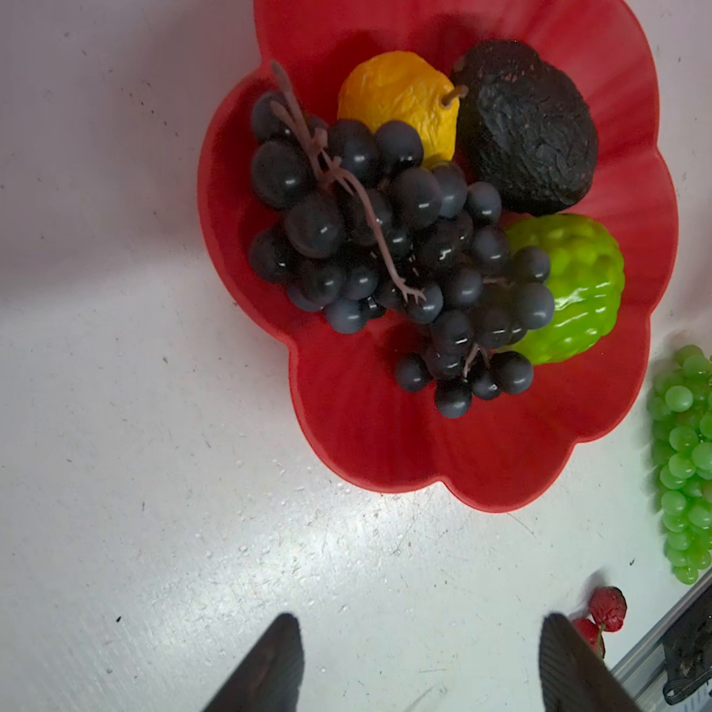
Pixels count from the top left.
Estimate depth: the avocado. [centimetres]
Somewhere near 19.7 cm.
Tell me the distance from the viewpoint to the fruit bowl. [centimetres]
It's 20.3 cm away.
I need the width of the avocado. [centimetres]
8.1 cm
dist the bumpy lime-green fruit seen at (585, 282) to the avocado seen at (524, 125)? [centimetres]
About 7.0 cm.
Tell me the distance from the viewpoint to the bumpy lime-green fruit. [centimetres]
Roughly 20.2 cm from the viewpoint.
